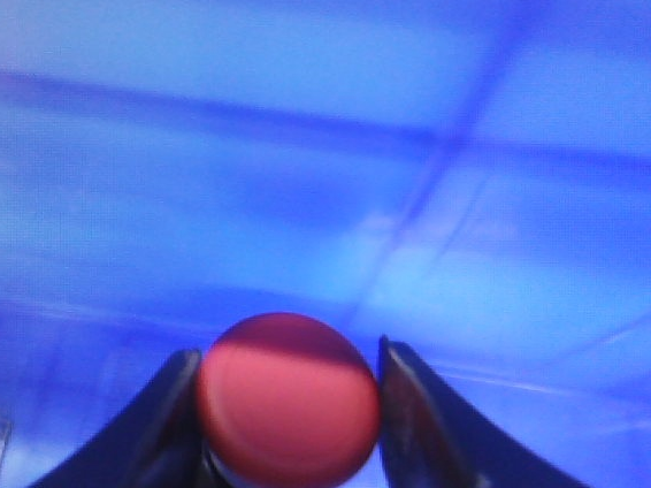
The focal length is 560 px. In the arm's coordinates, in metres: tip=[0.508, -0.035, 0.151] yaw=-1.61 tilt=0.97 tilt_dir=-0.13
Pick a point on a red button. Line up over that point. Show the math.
Red button: pixel (289, 401)
Where the gripper would land: (293, 391)
Error right in the image ≈ -0.003 m
Error up in the image ≈ -0.007 m
Image right, in the arm's axes = (cos(yaw), sin(yaw)) = (cos(-1.61), sin(-1.61)) = (-0.039, -0.999)
Image up, in the arm's axes = (-sin(yaw), cos(yaw)) = (0.999, -0.039)
Move = error right × image right + error up × image up = -0.003 × (-0.039, -0.999) + (-0.007) × (0.999, -0.039) = (-0.007, 0.003) m
New position = tip + move = (0.508, -0.035) + (-0.007, 0.003) = (0.501, -0.032) m
Length of the move = √((-0.007)² + 0.003²) = 0.008 m
Already lined up (within 0.02 m)? 0.008 < 0.02, so yes
